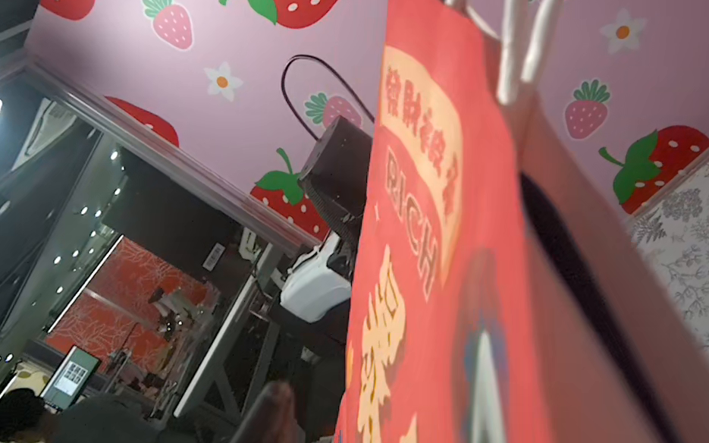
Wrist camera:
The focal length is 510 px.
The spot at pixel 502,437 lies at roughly 7 centimeters from the camera.
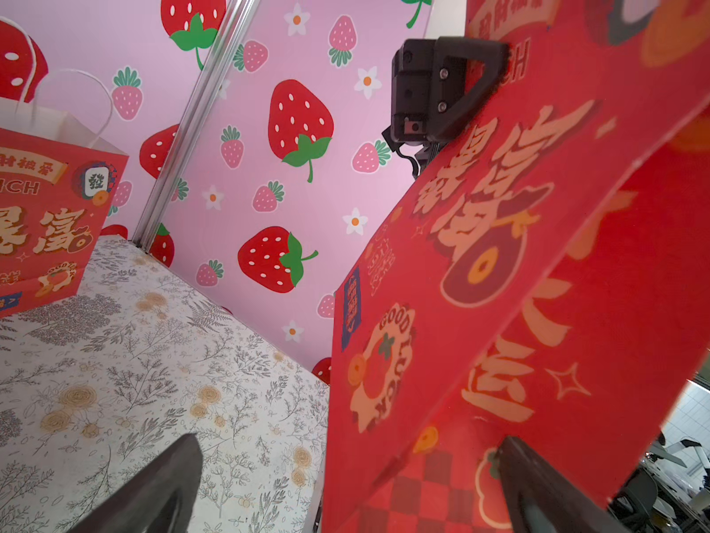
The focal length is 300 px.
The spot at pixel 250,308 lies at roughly 82 centimeters from the camera.
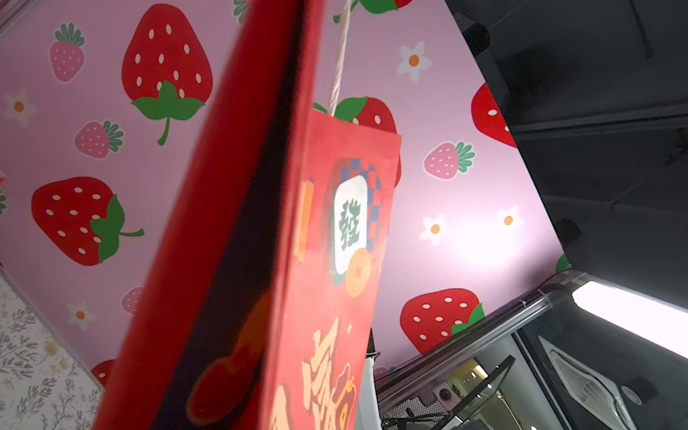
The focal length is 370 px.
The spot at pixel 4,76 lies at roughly 59 centimeters from the camera.
